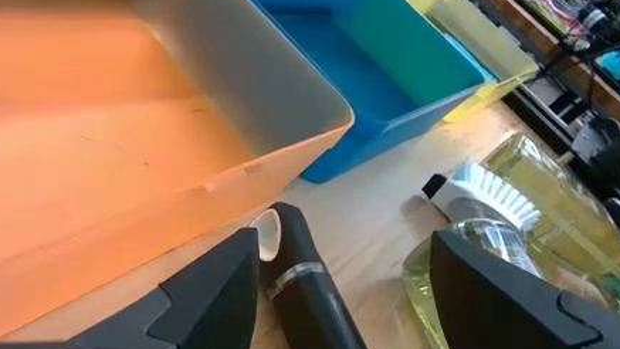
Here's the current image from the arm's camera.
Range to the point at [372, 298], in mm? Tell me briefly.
The point at [372, 298] lies at roughly 271 mm from the camera.
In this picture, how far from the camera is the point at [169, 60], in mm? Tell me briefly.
Along the camera's viewing axis, the point at [169, 60] is 312 mm out.
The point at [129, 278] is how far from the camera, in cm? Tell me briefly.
The point at [129, 278] lies at roughly 19.8 cm from the camera.
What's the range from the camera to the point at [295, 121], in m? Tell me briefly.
Along the camera's viewing axis, the point at [295, 121] is 0.271 m out.
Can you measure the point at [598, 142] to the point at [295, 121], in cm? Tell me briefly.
The Euclidean distance from the point at [598, 142] to the point at [295, 121] measures 64.2 cm.
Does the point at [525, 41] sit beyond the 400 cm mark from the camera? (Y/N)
N
